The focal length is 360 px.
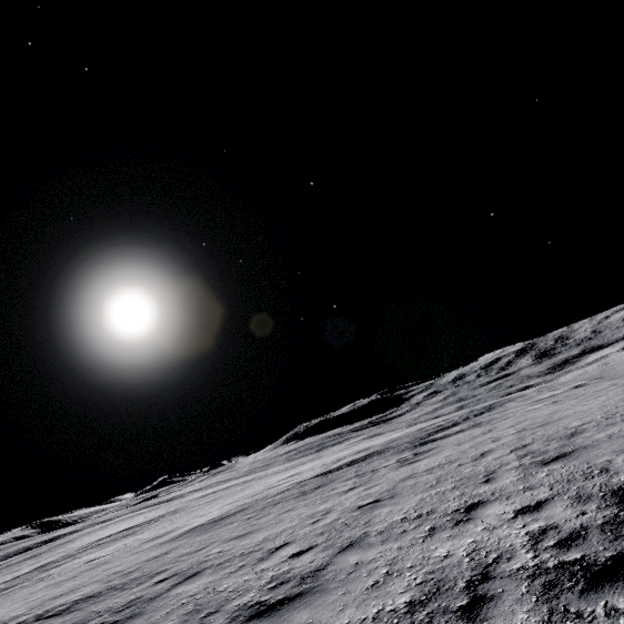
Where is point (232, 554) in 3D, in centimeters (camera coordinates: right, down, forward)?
(-194, 592, 820)

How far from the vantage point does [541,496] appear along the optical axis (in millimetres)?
5393

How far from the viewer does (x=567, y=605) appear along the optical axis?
9.90 feet

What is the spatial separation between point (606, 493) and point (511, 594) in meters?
2.43

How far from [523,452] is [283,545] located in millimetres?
5796

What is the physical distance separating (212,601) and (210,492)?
35.5 metres

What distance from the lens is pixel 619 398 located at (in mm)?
10599

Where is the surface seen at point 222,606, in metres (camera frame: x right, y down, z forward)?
(-1.44, 4.75, 5.37)

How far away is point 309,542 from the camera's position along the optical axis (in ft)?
23.2

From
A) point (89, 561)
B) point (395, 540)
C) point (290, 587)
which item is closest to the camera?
point (290, 587)

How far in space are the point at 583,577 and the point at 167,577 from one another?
8804 millimetres

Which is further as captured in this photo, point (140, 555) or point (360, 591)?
point (140, 555)

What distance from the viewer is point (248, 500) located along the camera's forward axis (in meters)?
18.6

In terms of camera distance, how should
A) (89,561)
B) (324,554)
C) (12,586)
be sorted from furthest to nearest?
1. (12,586)
2. (89,561)
3. (324,554)

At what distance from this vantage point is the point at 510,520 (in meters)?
4.96

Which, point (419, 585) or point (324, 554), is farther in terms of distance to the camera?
point (324, 554)

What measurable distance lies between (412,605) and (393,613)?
221 millimetres

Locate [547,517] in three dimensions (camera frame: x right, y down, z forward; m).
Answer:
(3.06, 2.72, 4.66)

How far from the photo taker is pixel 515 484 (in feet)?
20.6

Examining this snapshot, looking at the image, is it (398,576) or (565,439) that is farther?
(565,439)

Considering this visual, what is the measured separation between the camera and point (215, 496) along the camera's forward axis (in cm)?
2814

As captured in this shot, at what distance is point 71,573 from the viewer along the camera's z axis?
48.9 feet

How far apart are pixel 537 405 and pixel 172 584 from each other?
1479 cm
